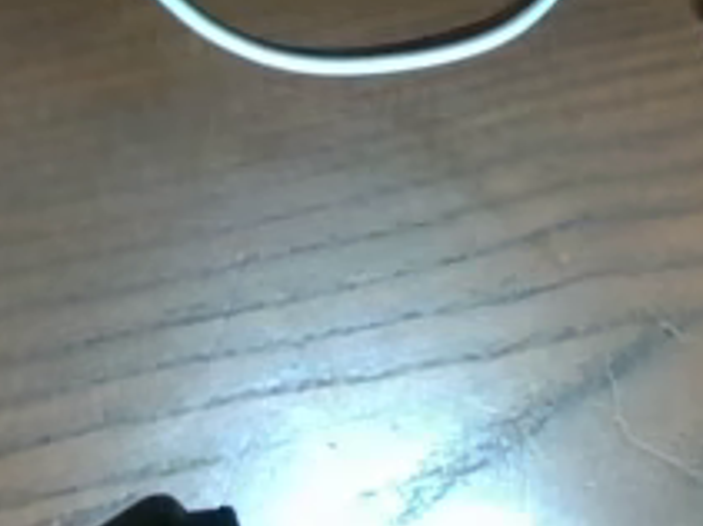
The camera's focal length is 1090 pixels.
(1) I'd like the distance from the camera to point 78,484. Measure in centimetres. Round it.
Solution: 22 cm.
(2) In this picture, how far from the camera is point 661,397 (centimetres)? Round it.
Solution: It's 22 cm away.
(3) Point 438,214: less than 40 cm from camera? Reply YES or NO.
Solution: YES
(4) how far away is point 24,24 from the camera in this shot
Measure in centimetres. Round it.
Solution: Estimated at 20 cm.
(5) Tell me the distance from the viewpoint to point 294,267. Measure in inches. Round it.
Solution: About 8 in from the camera.
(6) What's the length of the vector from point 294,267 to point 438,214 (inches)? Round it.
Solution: Around 1 in, point to point.
